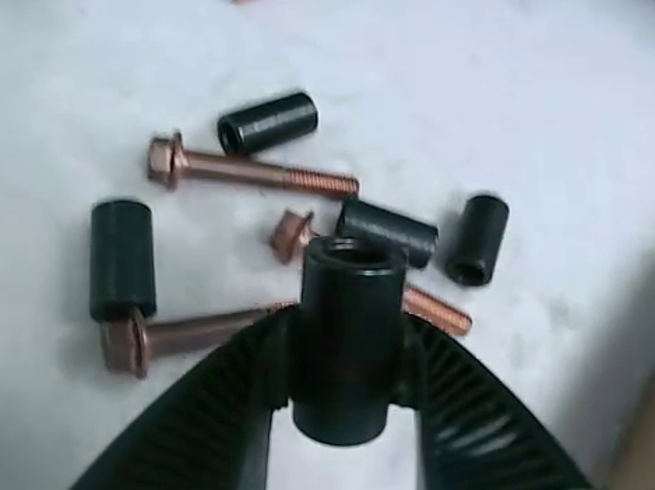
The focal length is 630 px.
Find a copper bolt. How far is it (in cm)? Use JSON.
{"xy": [133, 341], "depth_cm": 16.8}
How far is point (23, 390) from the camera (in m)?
0.17
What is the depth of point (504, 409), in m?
0.10
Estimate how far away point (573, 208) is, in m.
0.27
